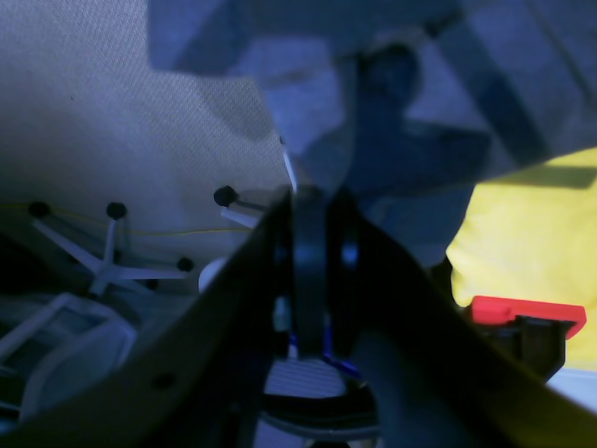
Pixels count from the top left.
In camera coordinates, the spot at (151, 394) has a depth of 6 cm.
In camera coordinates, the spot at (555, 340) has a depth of 23 cm.
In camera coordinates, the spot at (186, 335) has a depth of 7 cm.
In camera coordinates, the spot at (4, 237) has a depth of 144 cm.
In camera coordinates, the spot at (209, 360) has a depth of 6 cm.
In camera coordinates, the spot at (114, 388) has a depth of 6 cm.
